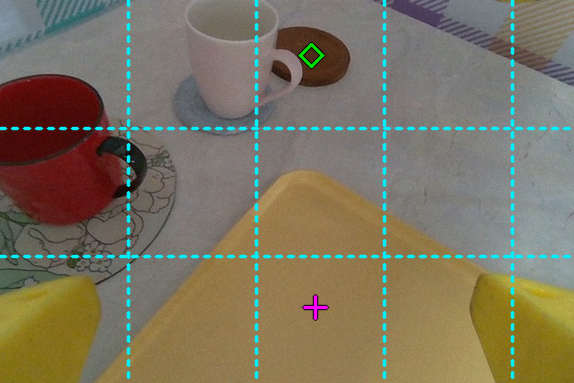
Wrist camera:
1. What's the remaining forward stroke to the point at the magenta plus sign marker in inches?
approx. 5.2 inches
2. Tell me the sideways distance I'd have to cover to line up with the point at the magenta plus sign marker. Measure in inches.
1.0 inches to the right
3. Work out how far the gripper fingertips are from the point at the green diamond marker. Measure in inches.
approx. 16.2 inches
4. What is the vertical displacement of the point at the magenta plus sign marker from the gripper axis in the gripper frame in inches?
5.9 inches down
